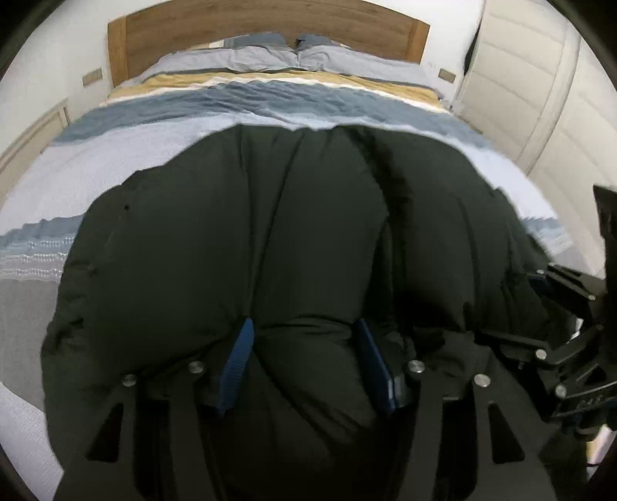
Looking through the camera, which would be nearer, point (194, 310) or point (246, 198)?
point (194, 310)

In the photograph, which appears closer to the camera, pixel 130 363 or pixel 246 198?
pixel 130 363

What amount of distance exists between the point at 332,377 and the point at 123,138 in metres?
0.570

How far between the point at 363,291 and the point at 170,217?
0.091 m

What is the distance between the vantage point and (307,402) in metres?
0.075

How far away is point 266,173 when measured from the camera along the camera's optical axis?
0.117 metres

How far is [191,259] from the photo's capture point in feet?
0.290

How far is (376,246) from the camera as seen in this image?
0.356 feet

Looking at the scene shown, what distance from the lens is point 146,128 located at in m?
0.378

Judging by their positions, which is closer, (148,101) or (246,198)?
(246,198)

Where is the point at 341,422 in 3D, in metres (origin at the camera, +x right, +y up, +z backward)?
(0.013, -0.057, -0.067)

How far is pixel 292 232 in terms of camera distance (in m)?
0.108

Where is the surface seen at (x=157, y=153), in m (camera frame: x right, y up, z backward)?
(-0.251, 0.180, -0.316)

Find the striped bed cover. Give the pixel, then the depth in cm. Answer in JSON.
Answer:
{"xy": [127, 153], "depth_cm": 31.4}

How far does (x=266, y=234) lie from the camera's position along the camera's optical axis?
108 millimetres

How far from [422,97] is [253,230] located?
122.1cm

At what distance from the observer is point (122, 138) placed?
0.348 meters

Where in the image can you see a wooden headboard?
(269, 27)

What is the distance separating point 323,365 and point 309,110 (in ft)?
1.745
